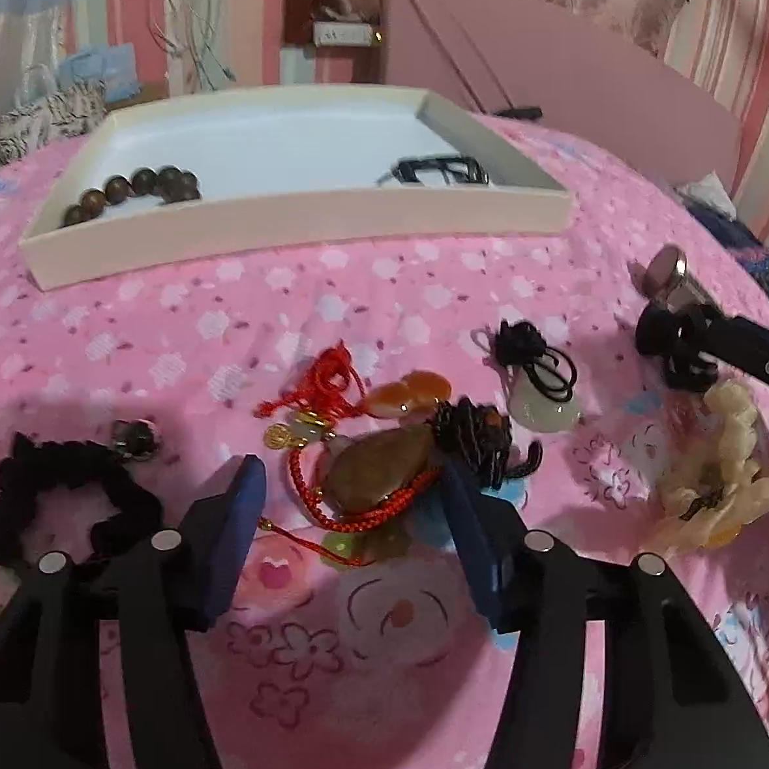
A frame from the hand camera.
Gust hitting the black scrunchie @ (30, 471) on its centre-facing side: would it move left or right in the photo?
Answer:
Left.
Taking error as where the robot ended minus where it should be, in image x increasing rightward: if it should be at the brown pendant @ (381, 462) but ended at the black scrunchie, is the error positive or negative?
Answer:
Negative.
